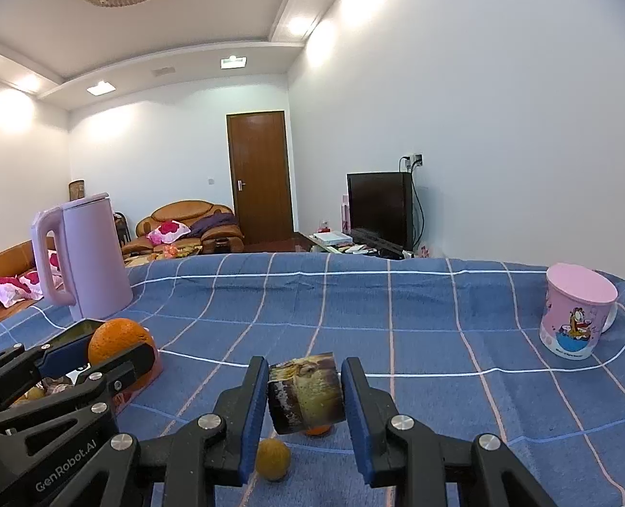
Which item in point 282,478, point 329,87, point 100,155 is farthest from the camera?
point 100,155

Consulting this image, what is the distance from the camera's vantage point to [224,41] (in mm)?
2834

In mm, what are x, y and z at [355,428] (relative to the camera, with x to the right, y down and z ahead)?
(14, 53, 78)

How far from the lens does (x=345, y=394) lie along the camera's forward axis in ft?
0.325

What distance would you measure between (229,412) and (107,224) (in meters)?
0.499

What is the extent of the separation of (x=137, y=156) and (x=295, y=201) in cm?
254.2

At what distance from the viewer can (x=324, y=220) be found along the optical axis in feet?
11.198

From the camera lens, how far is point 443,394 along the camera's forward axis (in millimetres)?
217

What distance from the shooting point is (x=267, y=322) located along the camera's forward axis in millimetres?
377

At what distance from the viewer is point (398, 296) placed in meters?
0.374

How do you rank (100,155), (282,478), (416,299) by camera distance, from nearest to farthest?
(282,478)
(416,299)
(100,155)

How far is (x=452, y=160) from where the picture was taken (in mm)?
1329

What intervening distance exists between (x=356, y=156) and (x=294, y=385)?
8.091 feet

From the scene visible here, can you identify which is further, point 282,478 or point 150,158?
point 150,158

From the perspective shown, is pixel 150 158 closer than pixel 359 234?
No

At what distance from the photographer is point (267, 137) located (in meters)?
4.246

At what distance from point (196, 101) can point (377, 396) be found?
15.523 feet

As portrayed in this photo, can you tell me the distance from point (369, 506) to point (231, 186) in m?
4.418

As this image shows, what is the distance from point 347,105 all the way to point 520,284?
2416 mm

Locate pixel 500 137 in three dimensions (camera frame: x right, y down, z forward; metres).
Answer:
(0.785, -0.512, 0.997)

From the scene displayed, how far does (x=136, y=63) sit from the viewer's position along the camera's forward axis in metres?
2.620

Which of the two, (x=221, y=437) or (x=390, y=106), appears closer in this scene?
(x=221, y=437)

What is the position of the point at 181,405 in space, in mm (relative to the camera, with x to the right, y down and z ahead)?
(-118, 134, 221)
